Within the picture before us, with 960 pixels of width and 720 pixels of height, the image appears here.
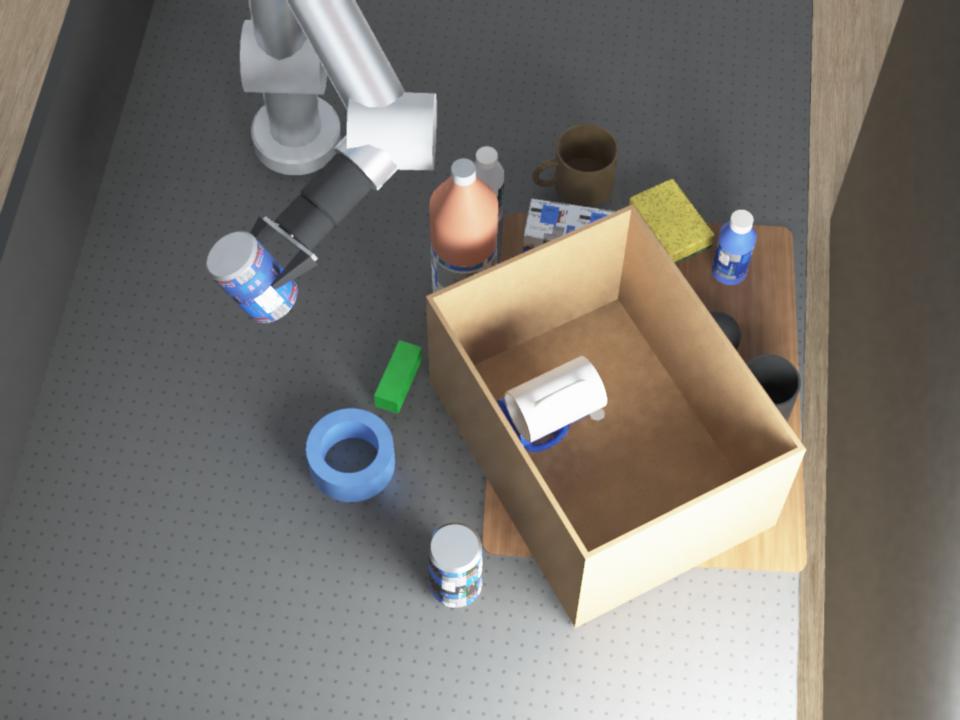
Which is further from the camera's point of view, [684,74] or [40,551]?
[684,74]

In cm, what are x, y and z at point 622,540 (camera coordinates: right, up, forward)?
(16.3, -20.7, 184.4)

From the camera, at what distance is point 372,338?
7.331ft

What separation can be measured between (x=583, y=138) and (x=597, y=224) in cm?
32.1

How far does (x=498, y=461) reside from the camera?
79.67 inches

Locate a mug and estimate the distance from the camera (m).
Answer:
(555, 398), 1.961 m

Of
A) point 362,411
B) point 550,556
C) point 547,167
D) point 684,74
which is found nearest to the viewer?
point 550,556

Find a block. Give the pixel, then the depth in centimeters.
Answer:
(398,376), 217.0 centimeters

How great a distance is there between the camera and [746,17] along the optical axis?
99.55 inches

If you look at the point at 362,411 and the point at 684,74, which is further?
the point at 684,74

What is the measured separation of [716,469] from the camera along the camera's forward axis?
2130mm

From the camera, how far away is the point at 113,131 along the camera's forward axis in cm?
239.7

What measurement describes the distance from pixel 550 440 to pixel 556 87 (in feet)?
2.01

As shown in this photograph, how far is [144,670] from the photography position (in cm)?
199.5

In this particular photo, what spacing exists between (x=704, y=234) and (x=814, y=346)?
0.74 m

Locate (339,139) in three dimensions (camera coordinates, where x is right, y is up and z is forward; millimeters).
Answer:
(-208, 326, 2381)

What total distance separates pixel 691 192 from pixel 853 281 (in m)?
0.52

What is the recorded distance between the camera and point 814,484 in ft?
9.21

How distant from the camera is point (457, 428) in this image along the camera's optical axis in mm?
2161
